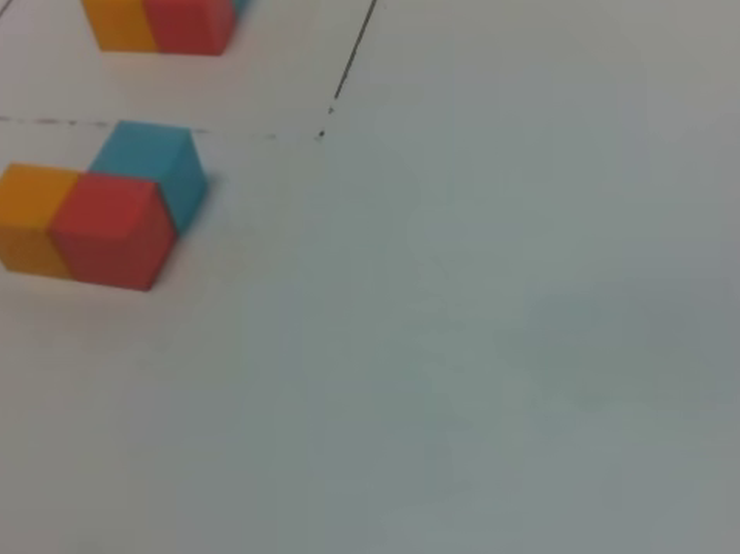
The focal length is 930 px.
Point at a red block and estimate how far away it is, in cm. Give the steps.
Position in the image: (112, 229)
Edge pixels: (52, 222), (174, 239)
Size in pixels = sqrt((174 - 52)**2 + (239 - 222)**2) = 123 px
Actual size ~ 5.8 cm
Depth = focal length * actual size / size in pixels = 930 * 5.8 / 123 = 43.9 cm
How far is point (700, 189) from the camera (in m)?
0.48
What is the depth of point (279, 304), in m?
0.46
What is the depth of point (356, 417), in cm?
41.1
